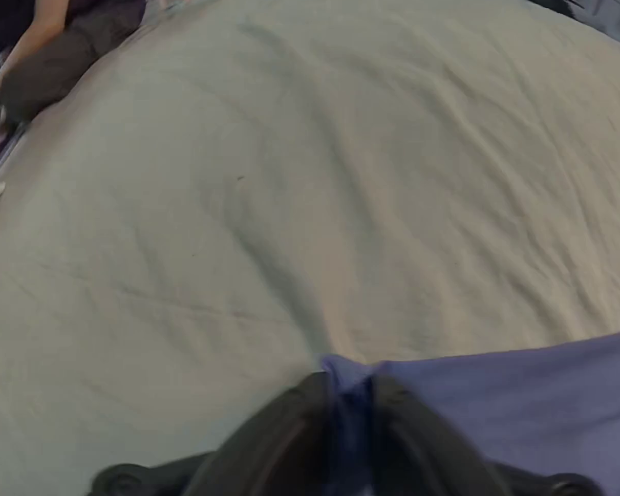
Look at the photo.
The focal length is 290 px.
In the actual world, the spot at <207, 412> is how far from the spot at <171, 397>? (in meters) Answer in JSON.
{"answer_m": 0.025}

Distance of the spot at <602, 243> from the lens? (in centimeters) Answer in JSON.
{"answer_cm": 14.1}

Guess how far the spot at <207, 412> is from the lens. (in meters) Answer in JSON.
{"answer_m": 0.138}

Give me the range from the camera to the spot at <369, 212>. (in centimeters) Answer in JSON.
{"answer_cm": 17.9}

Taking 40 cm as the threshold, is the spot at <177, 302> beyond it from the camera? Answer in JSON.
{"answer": false}

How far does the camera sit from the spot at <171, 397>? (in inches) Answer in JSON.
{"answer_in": 5.6}

